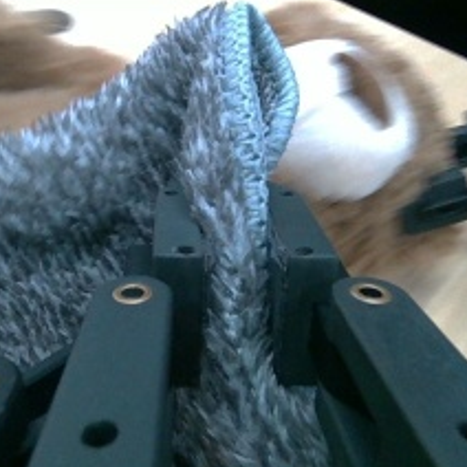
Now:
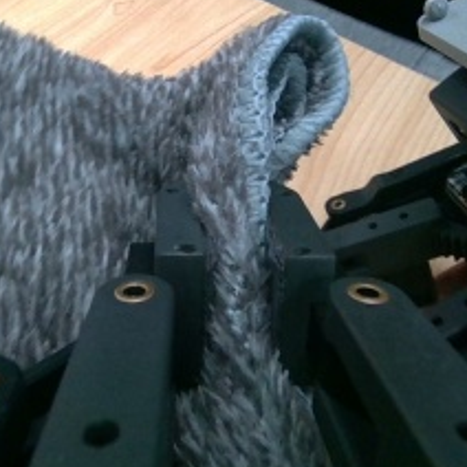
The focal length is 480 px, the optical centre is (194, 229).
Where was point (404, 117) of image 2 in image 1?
out of view
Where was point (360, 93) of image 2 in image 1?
out of view
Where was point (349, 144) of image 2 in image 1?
out of view
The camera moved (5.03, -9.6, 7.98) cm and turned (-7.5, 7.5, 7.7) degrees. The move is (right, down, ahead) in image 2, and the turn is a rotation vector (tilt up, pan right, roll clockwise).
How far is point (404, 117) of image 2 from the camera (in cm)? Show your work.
Match in image 1: out of view, so can't triangulate
Estimated depth: about 29.8 cm
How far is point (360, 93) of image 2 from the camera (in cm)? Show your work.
Match in image 1: out of view, so can't triangulate
Estimated depth: about 30.8 cm
